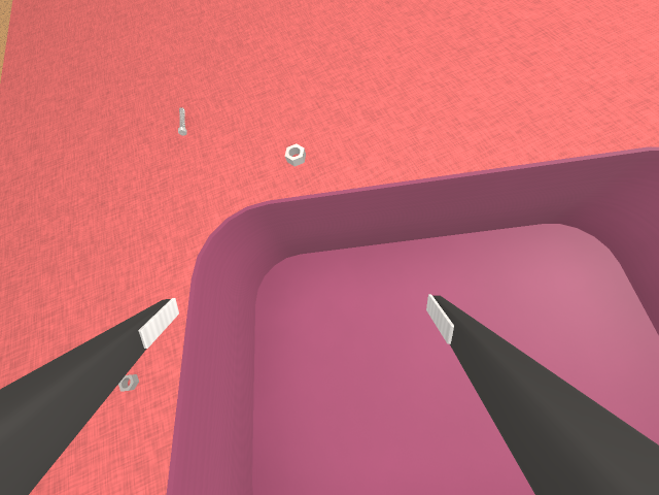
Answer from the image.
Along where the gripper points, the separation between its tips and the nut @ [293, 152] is 6.5 in.
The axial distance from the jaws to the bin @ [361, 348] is 1.9 in.
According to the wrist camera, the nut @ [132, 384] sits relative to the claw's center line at 3.6 in down.
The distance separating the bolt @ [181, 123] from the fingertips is 10.2 in.
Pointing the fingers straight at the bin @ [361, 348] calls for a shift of 1.3 in right and 2.6 in down.
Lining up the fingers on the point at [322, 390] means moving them 0.3 in right and 3.4 in down.
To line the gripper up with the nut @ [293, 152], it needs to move 0.8 in left.
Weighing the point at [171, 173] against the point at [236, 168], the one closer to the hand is the point at [236, 168].
